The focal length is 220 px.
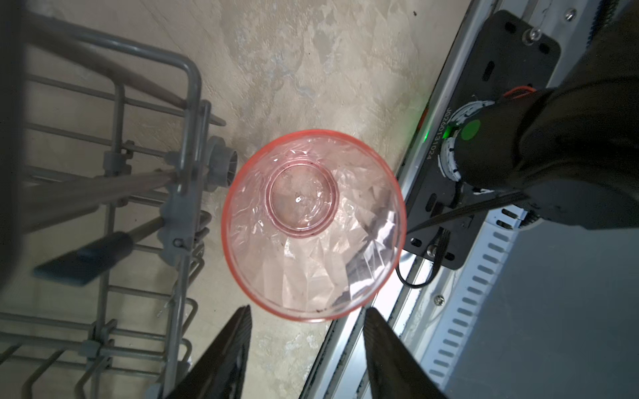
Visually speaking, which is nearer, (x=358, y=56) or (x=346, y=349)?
(x=358, y=56)

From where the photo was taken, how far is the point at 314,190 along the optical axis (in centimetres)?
19.0

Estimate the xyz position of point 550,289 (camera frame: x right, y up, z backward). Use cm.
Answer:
(24.8, -9.2, -22.6)

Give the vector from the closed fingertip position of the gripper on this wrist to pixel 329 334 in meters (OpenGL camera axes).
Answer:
(0.022, -0.076, -0.120)

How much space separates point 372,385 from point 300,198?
0.126m

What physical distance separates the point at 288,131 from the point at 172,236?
4.52 inches

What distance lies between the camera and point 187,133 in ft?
0.275

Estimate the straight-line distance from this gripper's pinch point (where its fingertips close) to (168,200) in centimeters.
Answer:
7.5

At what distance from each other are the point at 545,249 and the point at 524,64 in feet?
0.542

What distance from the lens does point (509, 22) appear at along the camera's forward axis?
181 millimetres

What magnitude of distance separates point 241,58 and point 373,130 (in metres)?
0.117

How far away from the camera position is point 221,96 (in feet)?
0.568

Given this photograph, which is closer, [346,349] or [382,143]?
[382,143]

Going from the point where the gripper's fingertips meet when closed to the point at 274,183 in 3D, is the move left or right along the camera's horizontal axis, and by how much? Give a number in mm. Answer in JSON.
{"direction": "left", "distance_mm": 26}

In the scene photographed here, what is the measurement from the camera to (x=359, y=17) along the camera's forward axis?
0.577ft

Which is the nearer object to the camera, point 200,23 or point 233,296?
point 200,23

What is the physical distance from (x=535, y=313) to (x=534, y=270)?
0.044m

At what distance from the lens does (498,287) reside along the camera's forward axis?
22.1 centimetres

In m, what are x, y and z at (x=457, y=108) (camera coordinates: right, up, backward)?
(0.126, 0.066, -0.186)

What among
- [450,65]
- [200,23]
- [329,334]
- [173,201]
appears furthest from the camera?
[329,334]

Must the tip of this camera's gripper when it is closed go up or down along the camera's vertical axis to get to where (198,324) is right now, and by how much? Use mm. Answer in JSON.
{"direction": "down", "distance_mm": 56}

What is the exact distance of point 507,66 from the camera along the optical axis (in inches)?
7.25

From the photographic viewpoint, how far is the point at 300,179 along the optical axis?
18.7 cm

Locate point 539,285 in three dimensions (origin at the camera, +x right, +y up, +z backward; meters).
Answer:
(0.235, -0.087, -0.225)

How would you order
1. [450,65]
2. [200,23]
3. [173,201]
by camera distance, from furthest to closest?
[450,65]
[200,23]
[173,201]

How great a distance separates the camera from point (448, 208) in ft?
0.622

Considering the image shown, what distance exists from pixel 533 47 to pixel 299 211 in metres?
0.232
